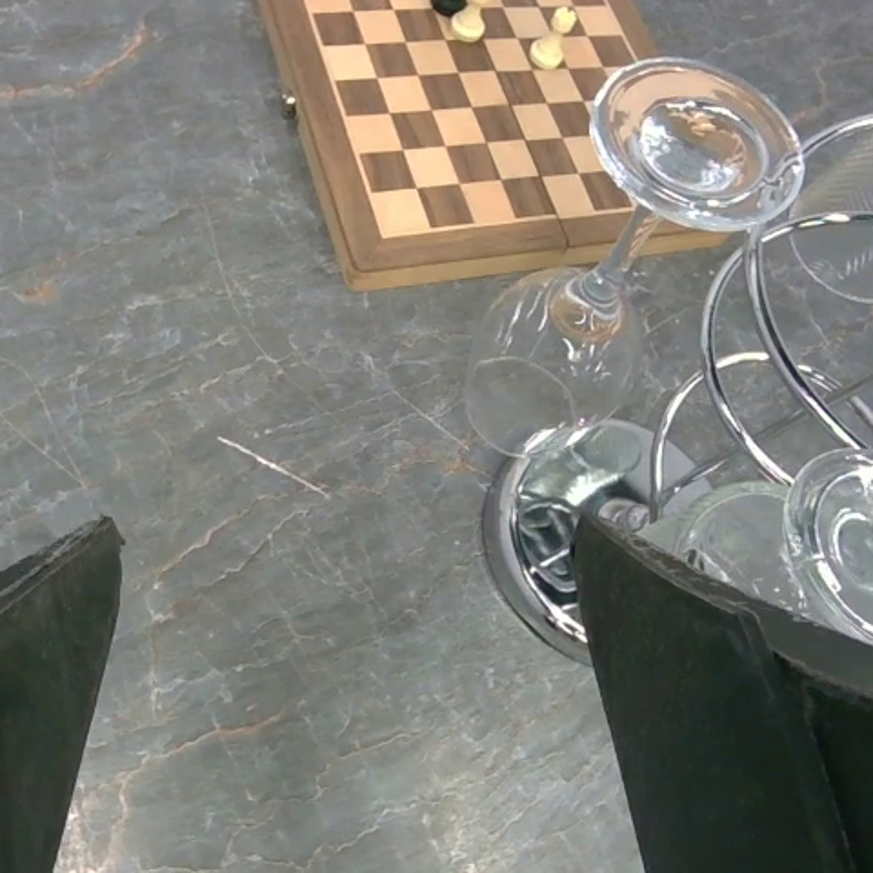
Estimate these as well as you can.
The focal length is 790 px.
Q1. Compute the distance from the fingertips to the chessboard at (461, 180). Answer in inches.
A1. 16

